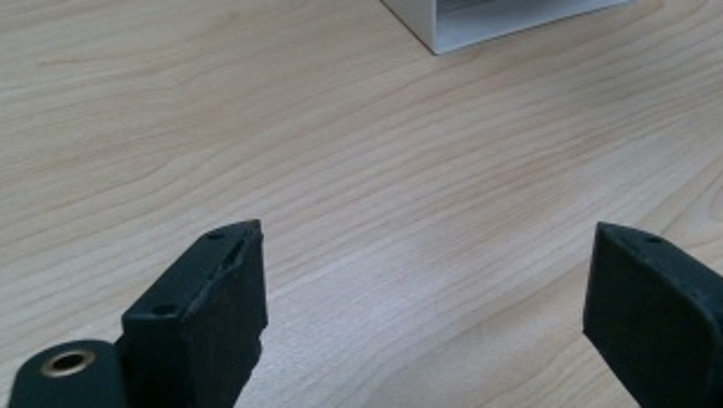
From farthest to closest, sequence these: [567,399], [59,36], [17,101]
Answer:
[59,36], [17,101], [567,399]

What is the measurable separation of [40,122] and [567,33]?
0.257m

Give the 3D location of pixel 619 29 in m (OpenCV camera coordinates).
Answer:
(0.140, -0.094, 0.272)

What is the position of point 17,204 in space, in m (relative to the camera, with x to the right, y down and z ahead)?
(-0.127, 0.000, 0.189)

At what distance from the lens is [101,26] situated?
10.52 inches

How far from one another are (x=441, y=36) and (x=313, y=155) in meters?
0.104

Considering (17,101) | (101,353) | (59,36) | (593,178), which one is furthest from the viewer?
(59,36)

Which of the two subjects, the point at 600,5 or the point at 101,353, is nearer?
the point at 101,353

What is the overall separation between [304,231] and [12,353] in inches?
3.79

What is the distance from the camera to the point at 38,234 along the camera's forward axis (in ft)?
0.591

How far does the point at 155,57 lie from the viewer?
25.1 cm

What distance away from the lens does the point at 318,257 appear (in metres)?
0.175

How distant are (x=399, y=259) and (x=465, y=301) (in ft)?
0.087

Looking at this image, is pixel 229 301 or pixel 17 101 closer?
pixel 229 301

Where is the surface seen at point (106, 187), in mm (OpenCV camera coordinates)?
(-97, -6, 195)

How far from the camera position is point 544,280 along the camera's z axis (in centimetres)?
16.9

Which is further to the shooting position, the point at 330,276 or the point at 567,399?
the point at 330,276

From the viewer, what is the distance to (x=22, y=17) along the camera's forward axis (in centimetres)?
27.1

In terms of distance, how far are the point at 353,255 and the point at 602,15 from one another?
0.697 feet

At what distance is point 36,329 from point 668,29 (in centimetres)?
32.2

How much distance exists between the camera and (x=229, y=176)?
199 millimetres

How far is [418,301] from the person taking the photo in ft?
0.539

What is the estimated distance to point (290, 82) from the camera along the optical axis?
0.239 m
